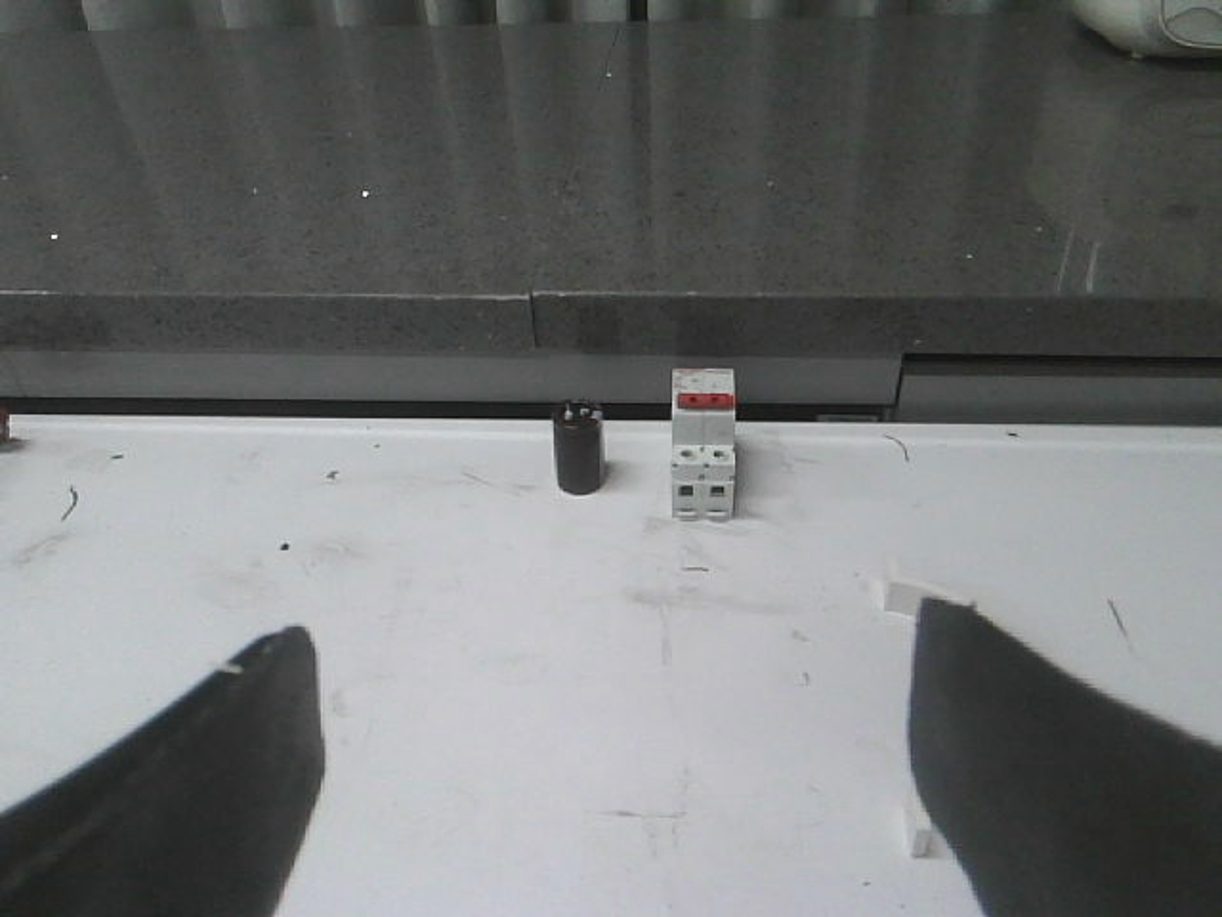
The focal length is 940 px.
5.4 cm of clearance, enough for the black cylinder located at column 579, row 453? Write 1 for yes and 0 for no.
1
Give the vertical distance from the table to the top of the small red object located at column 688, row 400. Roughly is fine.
7 cm.
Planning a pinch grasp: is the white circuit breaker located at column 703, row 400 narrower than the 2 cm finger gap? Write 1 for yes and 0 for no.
0
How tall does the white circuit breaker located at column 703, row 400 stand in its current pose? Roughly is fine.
7 cm.
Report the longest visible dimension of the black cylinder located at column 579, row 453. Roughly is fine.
6 cm.
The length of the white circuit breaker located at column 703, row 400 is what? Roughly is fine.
8 cm.
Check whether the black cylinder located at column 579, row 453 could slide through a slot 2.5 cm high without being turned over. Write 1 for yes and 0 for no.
0
